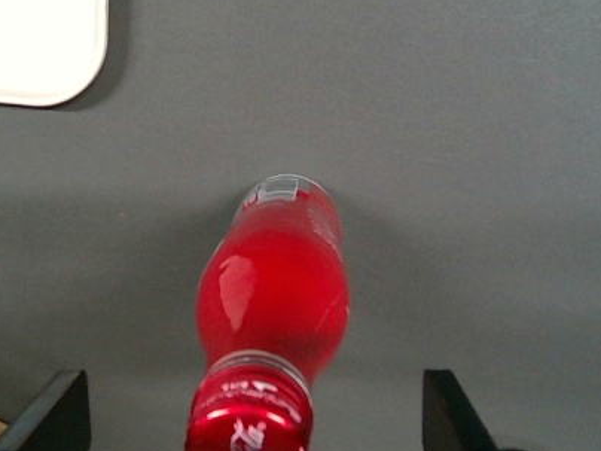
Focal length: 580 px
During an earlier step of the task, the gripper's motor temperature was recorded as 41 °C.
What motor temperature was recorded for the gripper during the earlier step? 41 °C
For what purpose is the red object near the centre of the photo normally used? Holding a drink
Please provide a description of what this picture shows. A red bottle with a shiny red cap is seen from above against a plain grey surface, with part of a white, round-cornered object at the upper left and dark gripper fingers at the lower edge.
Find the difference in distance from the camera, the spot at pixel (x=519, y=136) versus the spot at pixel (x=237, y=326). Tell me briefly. About 120 mm further away.
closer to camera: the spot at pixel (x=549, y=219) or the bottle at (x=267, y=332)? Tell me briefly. the bottle at (x=267, y=332)
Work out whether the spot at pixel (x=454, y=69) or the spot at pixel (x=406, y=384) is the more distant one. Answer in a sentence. That's the spot at pixel (x=406, y=384).
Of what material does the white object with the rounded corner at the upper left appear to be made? Apparently plastic
